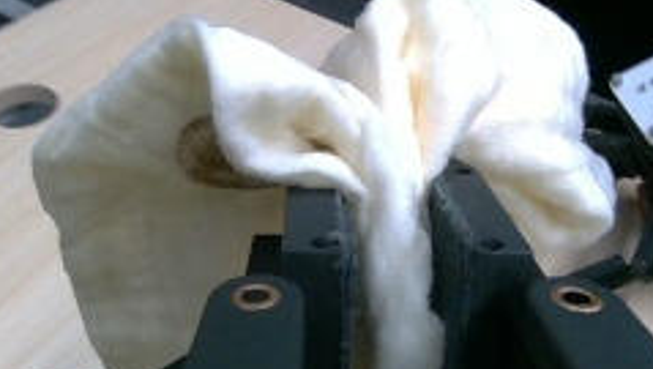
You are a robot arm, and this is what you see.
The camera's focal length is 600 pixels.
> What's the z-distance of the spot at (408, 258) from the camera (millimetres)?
The spot at (408, 258) sits about 92 mm away.
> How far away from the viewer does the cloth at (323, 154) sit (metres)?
Looks like 0.097 m.
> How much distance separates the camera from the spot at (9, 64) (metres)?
Around 0.453 m.
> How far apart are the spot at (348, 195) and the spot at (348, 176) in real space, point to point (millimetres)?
3 mm or so.
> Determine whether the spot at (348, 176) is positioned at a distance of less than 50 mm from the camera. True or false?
False.
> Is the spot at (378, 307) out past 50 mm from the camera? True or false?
True.
